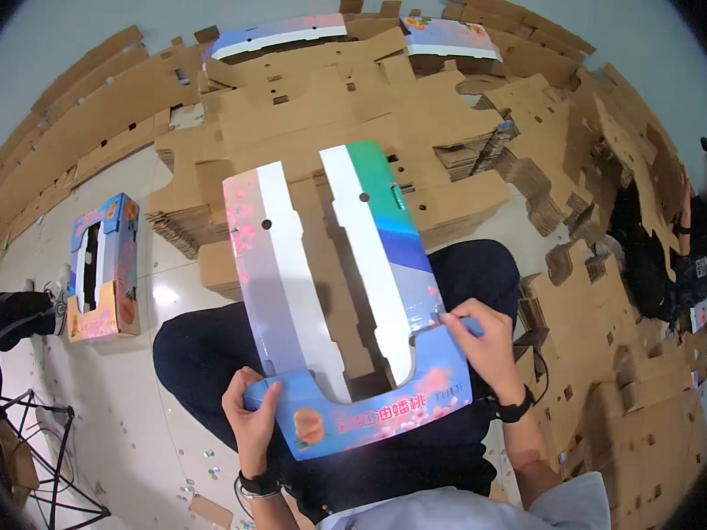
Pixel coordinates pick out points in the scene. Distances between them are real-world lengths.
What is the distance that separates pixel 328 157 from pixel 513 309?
1.237 feet

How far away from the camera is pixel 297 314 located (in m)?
0.321

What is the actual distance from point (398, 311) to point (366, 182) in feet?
0.585

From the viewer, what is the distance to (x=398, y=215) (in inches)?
14.08

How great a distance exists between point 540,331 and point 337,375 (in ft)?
1.650

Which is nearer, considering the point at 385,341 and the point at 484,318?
the point at 484,318

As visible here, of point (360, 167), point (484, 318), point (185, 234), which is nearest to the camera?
point (484, 318)

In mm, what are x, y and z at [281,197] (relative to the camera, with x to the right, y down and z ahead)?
(-97, -91, 349)

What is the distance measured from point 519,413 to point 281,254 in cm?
38.5

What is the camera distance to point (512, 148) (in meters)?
0.715

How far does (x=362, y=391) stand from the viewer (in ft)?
1.263

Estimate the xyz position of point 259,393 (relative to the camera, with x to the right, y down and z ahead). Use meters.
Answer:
(-0.108, 0.150, 0.276)

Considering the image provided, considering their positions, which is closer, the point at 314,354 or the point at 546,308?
the point at 314,354

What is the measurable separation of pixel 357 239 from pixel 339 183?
3.32 inches

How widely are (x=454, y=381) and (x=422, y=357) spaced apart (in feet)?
0.198

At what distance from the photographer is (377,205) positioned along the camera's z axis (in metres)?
0.357

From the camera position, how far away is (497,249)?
0.416m

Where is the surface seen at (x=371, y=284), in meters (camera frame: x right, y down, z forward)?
(0.023, 0.024, 0.335)

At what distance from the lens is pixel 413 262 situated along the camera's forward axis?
344 mm

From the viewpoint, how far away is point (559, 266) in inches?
23.74

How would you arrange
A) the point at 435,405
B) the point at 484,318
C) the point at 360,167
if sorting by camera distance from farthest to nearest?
the point at 360,167 > the point at 435,405 > the point at 484,318

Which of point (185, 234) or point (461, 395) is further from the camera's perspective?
point (185, 234)

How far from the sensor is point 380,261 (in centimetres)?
34.0
